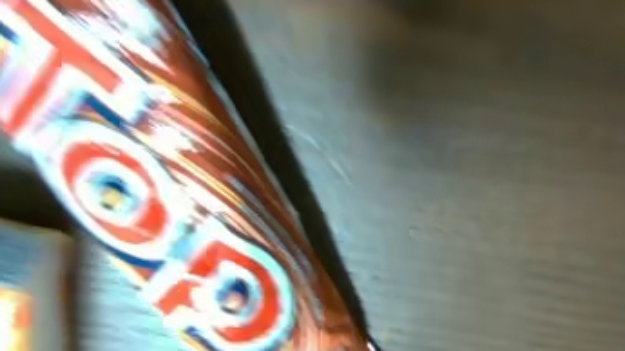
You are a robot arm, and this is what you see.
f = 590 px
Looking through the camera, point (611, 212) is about 5 in away.
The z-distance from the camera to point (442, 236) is 6 in.
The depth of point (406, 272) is 6 in.
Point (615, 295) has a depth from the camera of 6 in.
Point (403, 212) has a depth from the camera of 6 in.
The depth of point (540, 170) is 5 in.
